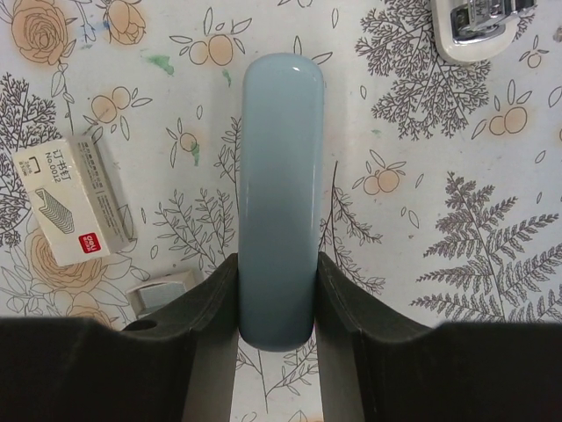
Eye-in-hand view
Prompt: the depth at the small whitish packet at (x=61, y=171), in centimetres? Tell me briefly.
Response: The small whitish packet at (x=61, y=171) sits 14.6 cm from the camera.

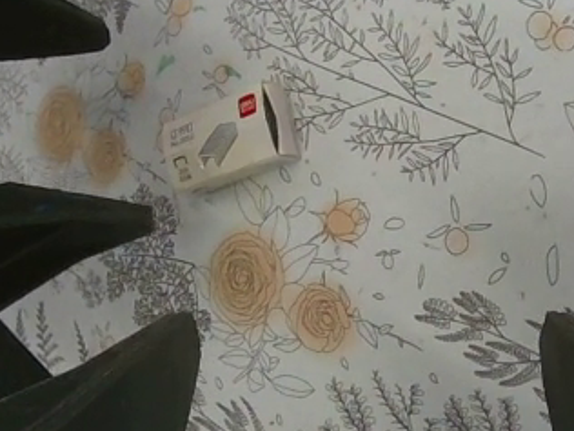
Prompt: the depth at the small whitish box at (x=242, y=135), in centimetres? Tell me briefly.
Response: The small whitish box at (x=242, y=135) sits 27.5 cm from the camera.

